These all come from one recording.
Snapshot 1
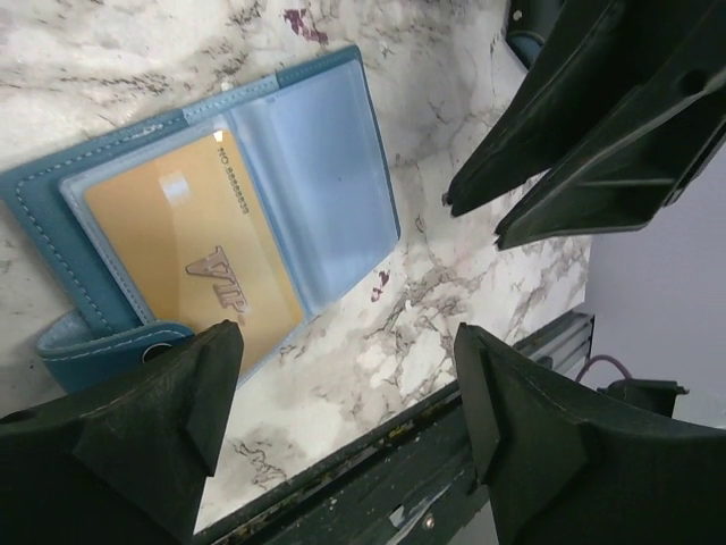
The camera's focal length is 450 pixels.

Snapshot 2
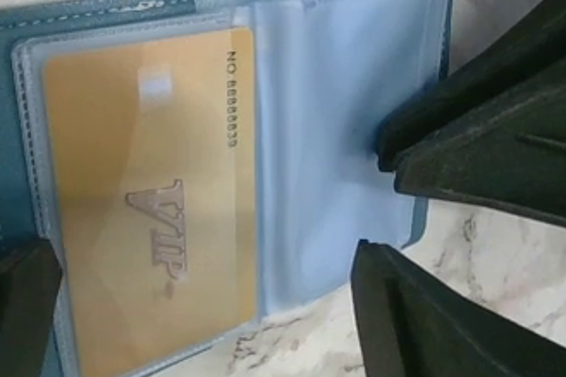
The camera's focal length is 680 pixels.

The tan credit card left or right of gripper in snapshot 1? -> Left
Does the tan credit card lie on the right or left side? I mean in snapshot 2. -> Left
